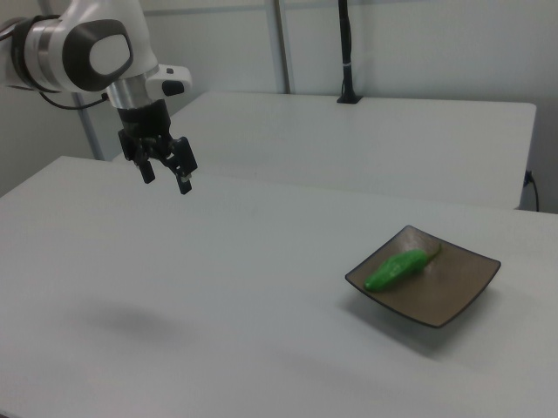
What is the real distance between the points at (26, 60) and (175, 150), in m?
0.244
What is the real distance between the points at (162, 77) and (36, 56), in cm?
17.8
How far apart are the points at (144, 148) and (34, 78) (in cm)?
21.3
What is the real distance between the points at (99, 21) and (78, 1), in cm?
3.9
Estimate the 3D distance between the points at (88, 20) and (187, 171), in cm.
27.0
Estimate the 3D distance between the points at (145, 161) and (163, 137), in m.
0.106
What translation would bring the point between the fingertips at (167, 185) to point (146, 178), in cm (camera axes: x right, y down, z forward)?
-4.0, -1.5, 1.3
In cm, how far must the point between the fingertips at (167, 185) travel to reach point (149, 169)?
4.9
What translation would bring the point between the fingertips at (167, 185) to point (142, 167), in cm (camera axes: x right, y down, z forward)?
-4.5, -3.2, 0.0
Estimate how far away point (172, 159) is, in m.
0.877
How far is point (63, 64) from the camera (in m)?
0.675
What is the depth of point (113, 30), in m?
0.710
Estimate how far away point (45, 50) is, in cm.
68.2
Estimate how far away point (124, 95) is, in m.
0.794
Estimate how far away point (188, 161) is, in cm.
87.4
